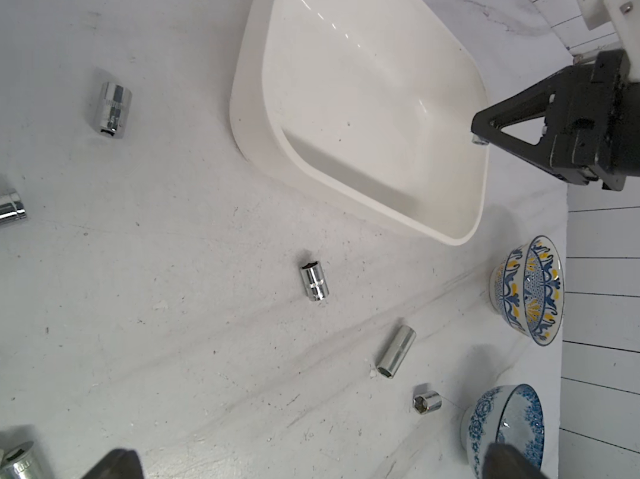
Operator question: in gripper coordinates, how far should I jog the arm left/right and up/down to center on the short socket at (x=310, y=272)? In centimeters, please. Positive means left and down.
[-1.3, 8.2]

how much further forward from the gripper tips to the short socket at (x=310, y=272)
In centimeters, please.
20.9

